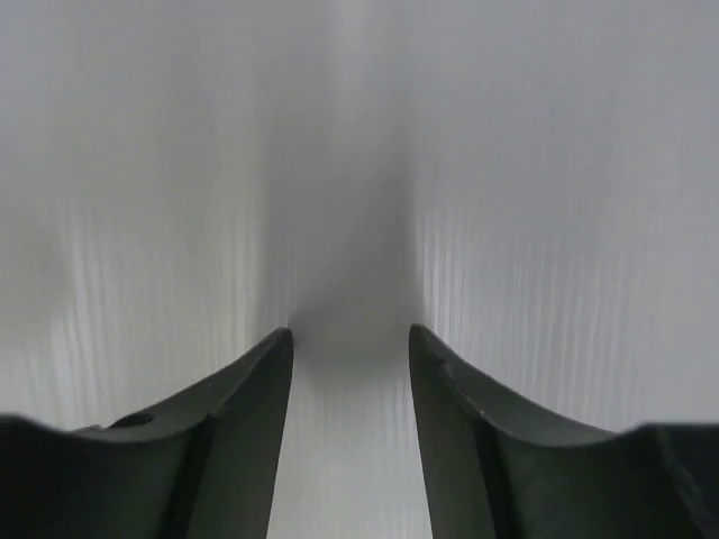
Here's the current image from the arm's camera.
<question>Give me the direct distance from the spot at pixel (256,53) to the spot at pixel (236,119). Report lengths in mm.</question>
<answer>17 mm</answer>
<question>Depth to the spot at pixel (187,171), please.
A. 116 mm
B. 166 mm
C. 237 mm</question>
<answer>A</answer>
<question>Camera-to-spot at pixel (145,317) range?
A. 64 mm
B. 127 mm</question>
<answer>B</answer>
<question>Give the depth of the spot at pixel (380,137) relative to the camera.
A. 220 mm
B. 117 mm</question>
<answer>B</answer>
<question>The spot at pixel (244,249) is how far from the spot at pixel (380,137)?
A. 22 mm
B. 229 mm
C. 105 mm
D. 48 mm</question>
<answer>D</answer>
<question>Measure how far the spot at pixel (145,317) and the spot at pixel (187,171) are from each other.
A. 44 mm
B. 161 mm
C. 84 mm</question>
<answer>A</answer>
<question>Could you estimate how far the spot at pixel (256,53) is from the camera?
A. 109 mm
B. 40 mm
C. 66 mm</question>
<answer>A</answer>
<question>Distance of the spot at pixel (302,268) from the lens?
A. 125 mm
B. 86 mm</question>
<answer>A</answer>
